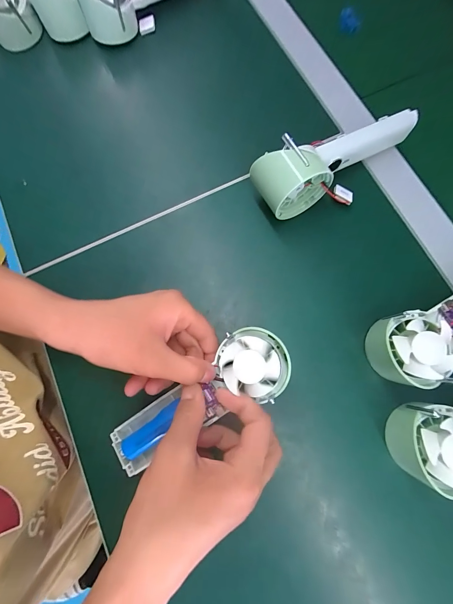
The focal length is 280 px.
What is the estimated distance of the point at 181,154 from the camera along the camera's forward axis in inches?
21.37

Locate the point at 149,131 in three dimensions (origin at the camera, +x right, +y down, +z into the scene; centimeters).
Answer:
(-13.5, -29.9, 50.0)

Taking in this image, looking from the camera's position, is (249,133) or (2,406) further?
(249,133)

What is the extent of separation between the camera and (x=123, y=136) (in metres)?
0.493

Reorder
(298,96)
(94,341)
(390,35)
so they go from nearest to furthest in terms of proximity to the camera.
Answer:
(94,341)
(298,96)
(390,35)

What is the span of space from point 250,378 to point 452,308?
18.3 cm

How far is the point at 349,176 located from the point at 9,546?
0.408 metres

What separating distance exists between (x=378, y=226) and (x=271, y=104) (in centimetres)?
26.0

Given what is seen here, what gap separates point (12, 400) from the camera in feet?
0.835

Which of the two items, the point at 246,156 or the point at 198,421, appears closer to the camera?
the point at 198,421

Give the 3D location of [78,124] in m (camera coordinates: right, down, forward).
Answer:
(-0.246, -0.294, 0.471)

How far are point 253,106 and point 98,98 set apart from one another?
23.6cm

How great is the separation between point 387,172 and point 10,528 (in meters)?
0.440

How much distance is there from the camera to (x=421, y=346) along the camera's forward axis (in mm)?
225

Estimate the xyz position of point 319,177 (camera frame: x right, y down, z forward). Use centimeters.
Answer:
(8.9, -11.8, 27.1)

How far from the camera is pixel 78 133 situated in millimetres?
482

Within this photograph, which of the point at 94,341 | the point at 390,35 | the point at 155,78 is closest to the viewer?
the point at 94,341

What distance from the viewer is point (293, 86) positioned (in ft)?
1.188

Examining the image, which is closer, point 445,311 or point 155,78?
point 445,311

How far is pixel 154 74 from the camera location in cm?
44.0

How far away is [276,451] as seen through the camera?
9.21 inches

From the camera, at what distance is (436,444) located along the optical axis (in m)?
0.211

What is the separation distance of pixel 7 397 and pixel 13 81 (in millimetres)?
471
